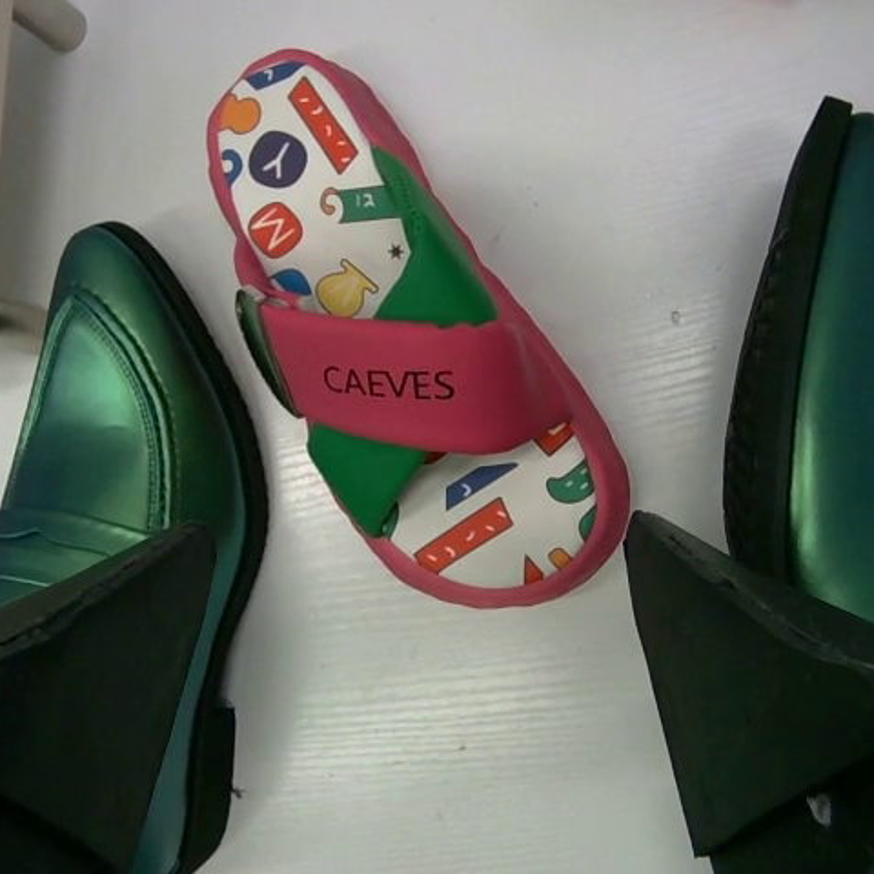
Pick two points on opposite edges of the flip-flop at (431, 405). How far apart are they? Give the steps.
Actual span ≈ 24.7 cm
Edges: (218, 104), (565, 593)
Span in pixels = √((565 - 218)² + (593 - 104)²) = 600 px
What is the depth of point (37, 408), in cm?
30.5
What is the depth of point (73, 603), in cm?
9.8
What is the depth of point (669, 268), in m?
0.293
